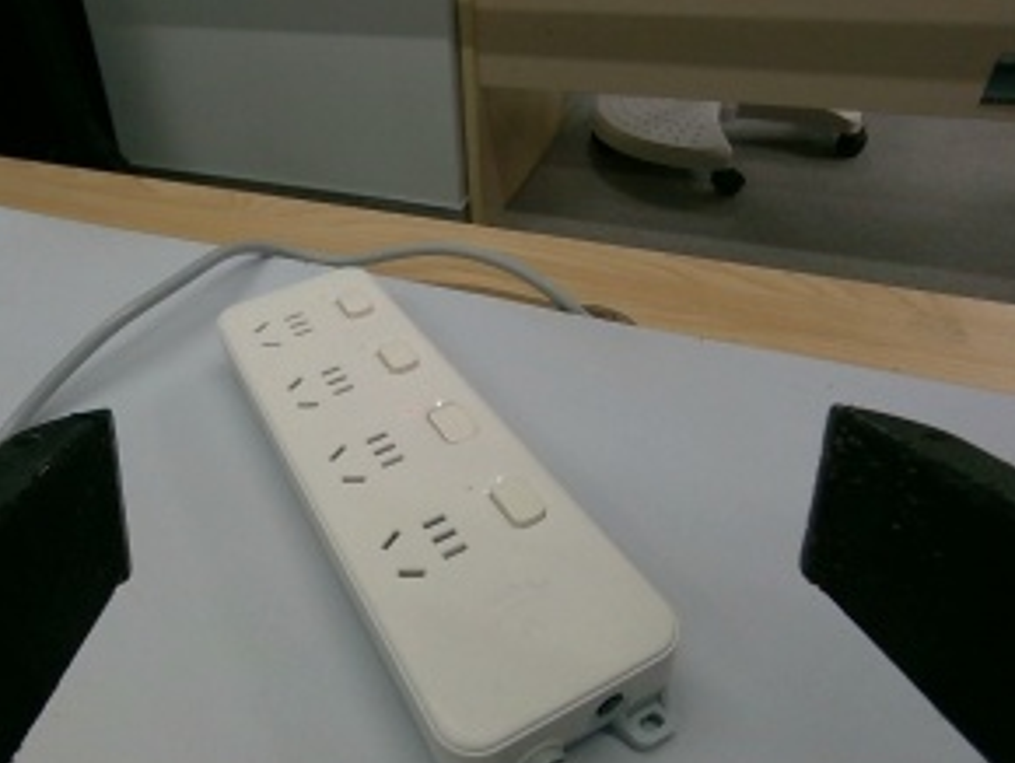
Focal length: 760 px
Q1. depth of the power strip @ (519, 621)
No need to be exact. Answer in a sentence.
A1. The power strip @ (519, 621) has a depth from the camera of 20 cm.

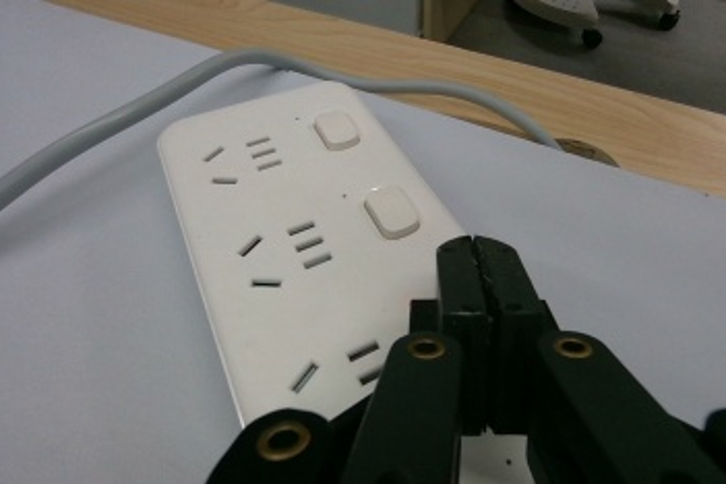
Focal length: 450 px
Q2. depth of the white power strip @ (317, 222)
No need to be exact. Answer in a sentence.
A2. The white power strip @ (317, 222) has a depth from the camera of 13 cm.

